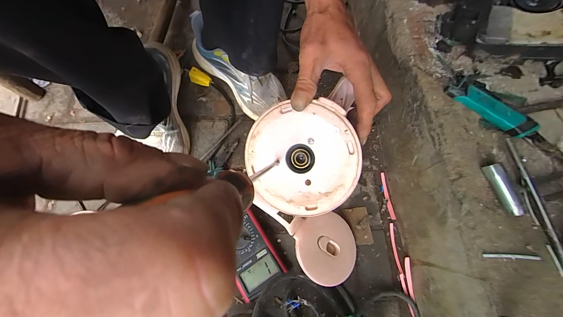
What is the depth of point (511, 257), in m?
0.279
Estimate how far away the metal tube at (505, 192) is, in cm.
30.3
